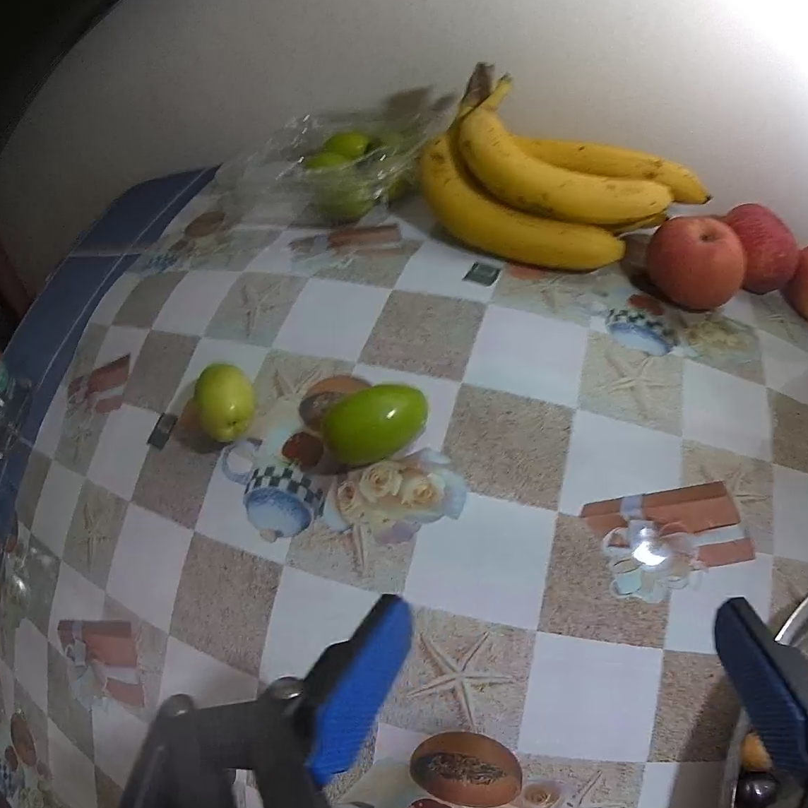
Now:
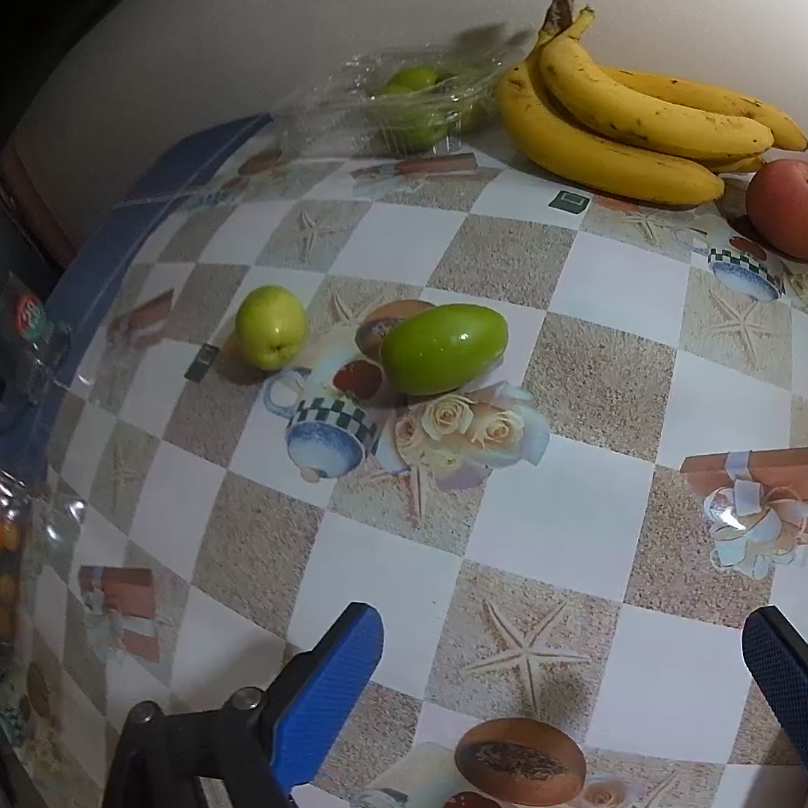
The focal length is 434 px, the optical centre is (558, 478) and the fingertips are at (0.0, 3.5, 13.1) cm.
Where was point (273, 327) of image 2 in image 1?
[228, 404]
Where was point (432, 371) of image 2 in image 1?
[366, 444]
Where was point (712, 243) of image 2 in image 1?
[611, 304]
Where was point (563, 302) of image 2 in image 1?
[475, 374]
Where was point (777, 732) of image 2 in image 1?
[690, 732]
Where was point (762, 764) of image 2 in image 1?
[680, 761]
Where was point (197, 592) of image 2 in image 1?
[175, 641]
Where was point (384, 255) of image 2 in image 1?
[320, 332]
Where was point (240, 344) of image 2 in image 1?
[198, 417]
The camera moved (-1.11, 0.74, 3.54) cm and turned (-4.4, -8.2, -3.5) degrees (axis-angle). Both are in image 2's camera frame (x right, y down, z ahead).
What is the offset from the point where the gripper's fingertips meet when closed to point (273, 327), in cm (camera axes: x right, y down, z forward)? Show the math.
Match in image 1: (228, 404)
Lens distortion: too large to triangulate
Depth by eye ≈ 15.9 cm
Right of the camera ≈ -13.1 cm
Down from the camera ≈ -7.0 cm
Offset = (right, down, depth) - fingertips = (-13.1, -7.0, 15.9) - (0.0, 3.5, 13.1) = (-13.1, -10.5, 2.8) cm
Would the fingertips close on that exact spot? no
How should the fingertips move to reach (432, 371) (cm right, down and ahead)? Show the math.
Match in image 1: (366, 444)
Lens distortion: too large to triangulate
Depth by eye ≈ 16.3 cm
Right of the camera ≈ -5.0 cm
Down from the camera ≈ -4.2 cm
Offset = (right, down, depth) - fingertips = (-5.0, -4.2, 16.3) - (0.0, 3.5, 13.1) = (-5.0, -7.7, 3.2) cm
Would the fingertips close on that exact spot? no
